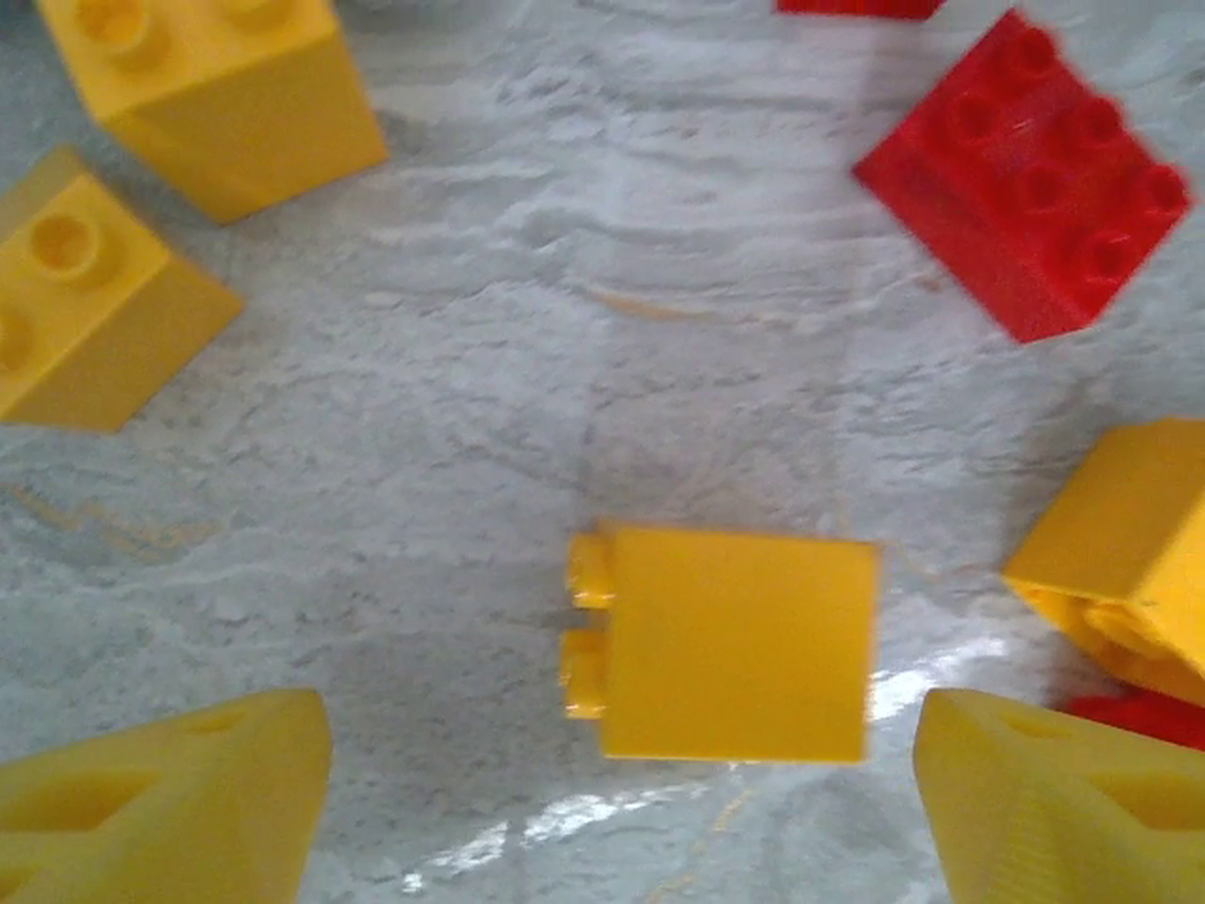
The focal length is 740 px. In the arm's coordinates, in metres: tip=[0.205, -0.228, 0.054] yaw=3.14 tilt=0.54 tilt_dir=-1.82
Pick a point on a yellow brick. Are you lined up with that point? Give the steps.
Yellow brick: pixel (725, 641)
Spot straight below the gripper: (612, 712)
Error right in the image: about 0.016 m
Error up in the image: about 0.009 m
Image right, in the arm's axes = (cos(yaw), sin(yaw)) = (cos(3.14), sin(3.14)) = (-1.000, 0.002)
Image up, in the arm's axes = (-sin(yaw), cos(yaw)) = (-0.002, -1.000)
Move = error right * image right + error up * image up = 0.016 * (-1.000, 0.002) + 0.009 * (-0.002, -1.000) = (-0.016, -0.009) m
Goal = tip + move = (0.205, -0.228) + (-0.016, -0.009) = (0.189, -0.237) m
Length of the move = sqrt((-0.016)^2 + (-0.009)^2) = 0.018 m
Lined up (within 0.02 m)? 0.018 < 0.02, so yes
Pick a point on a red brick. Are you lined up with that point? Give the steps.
Red brick: pixel (1027, 170)
Spot straight below the gripper: (612, 712)
Error right in the image: about 0.071 m
Error up in the image: about 0.083 m
Image right, in the arm's axes = (cos(yaw), sin(yaw)) = (cos(3.14), sin(3.14)) = (-1.000, 0.002)
Image up, in the arm's axes = (-sin(yaw), cos(yaw)) = (-0.002, -1.000)
Move = error right * image right + error up * image up = 0.071 * (-1.000, 0.002) + 0.083 * (-0.002, -1.000) = (-0.071, -0.083) m
Goal = tip + move = (0.205, -0.228) + (-0.071, -0.083) = (0.134, -0.311) m
Length of the move = sqrt((-0.071)^2 + (-0.083)^2) = 0.109 m
Lined up (within 0.02 m)? 0.109 >= 0.02, so no
